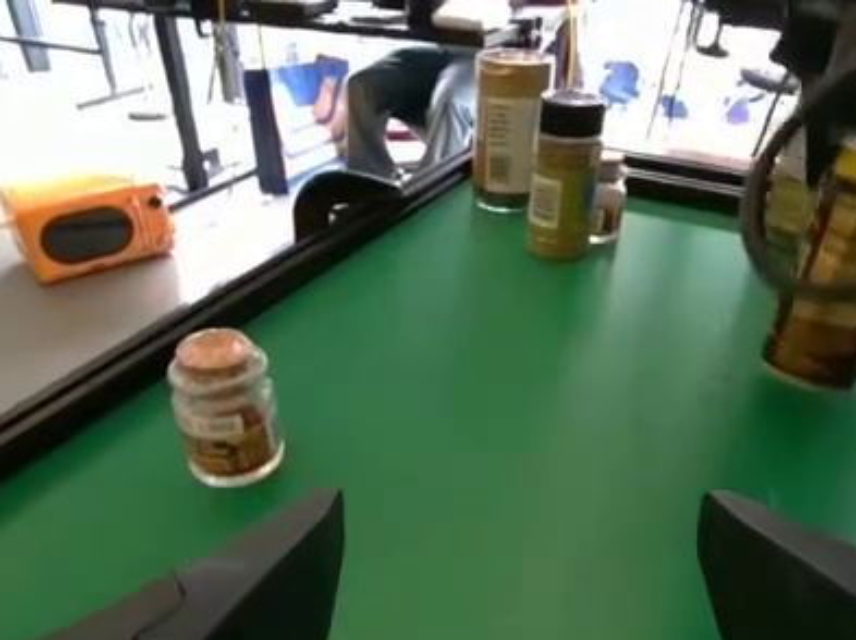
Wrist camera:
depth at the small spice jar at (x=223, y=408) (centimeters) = 28.0
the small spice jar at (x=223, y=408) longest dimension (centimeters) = 6.7
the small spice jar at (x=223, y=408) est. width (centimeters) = 4.0
